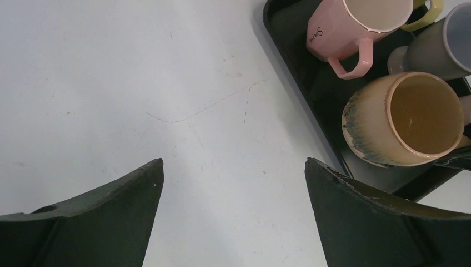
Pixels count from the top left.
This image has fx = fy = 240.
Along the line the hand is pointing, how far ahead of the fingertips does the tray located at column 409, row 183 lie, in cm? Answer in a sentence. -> That'd be 8.7cm.
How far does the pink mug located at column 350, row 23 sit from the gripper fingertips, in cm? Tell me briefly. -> About 19.4cm straight-line.
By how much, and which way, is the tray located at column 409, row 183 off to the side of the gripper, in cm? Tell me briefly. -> 25.5cm right or so.
